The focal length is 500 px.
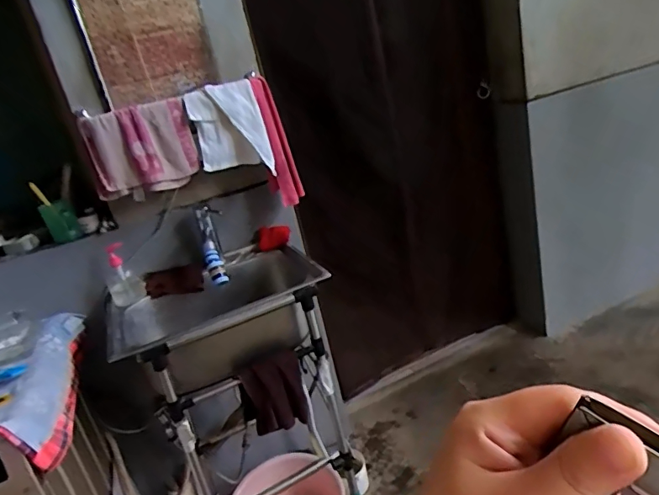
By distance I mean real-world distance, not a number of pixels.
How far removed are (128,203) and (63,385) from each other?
0.511 metres

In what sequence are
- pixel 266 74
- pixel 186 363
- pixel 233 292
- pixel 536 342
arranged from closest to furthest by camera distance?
pixel 186 363
pixel 233 292
pixel 266 74
pixel 536 342

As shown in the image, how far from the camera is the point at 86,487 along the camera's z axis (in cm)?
126.4

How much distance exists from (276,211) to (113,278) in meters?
0.527

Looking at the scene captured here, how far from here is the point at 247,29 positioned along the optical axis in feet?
5.133

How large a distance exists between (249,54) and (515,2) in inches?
43.28

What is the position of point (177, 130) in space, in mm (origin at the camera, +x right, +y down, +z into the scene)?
(-401, -308, 1312)

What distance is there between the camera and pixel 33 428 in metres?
0.947

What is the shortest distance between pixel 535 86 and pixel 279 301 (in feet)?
5.053

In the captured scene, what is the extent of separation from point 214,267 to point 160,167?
0.299 m

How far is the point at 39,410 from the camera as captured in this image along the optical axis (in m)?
0.993

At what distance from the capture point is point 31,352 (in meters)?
1.169

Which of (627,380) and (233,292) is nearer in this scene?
(233,292)

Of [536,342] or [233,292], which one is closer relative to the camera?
[233,292]

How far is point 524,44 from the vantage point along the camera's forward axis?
1.971m

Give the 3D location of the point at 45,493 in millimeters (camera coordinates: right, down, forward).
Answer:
(-532, 461, 931)

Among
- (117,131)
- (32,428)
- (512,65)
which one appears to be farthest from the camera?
(512,65)

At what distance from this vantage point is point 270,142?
4.755ft

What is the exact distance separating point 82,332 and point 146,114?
67.6 cm

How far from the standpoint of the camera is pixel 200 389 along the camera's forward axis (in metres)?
1.284

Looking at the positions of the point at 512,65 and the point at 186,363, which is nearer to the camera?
the point at 186,363

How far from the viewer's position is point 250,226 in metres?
1.664

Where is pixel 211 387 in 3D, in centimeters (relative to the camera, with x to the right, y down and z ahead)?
(-29.7, 35.2, 124.8)
